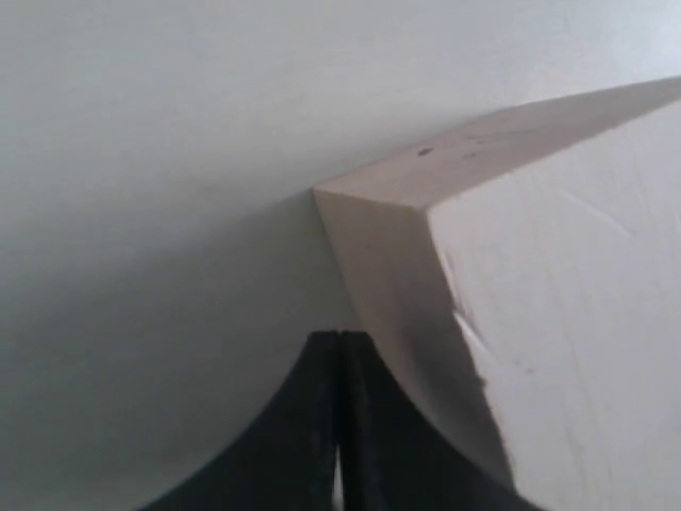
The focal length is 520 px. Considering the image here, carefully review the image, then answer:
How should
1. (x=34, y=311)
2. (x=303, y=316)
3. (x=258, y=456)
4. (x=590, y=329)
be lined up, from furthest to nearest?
(x=303, y=316) → (x=34, y=311) → (x=590, y=329) → (x=258, y=456)

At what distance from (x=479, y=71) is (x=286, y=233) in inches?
3.19

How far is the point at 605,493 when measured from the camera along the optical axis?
10.2 centimetres

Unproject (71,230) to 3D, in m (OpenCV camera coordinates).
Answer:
(-0.072, 0.000, 0.142)

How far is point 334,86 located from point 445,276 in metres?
0.089

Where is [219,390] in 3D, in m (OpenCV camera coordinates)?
(-0.036, 0.048, 0.159)

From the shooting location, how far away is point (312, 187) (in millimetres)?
158

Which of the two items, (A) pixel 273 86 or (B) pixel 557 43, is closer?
(A) pixel 273 86

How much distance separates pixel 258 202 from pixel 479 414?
0.087 meters

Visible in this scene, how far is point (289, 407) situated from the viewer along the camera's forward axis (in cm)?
8.4

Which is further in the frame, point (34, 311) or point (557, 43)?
point (557, 43)

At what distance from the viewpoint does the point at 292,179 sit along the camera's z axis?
157mm

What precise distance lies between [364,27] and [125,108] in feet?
0.238

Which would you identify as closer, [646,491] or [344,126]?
[646,491]

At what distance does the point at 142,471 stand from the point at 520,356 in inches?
4.74

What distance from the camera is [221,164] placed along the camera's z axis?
151 millimetres

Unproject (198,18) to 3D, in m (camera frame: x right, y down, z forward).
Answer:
(-0.038, -0.058, 0.144)

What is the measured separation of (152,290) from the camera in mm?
150

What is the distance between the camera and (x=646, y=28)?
0.186 meters

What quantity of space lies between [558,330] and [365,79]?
0.097 meters

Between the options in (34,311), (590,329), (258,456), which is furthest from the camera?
(34,311)

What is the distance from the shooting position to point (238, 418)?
0.162 metres

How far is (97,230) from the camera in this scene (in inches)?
5.66
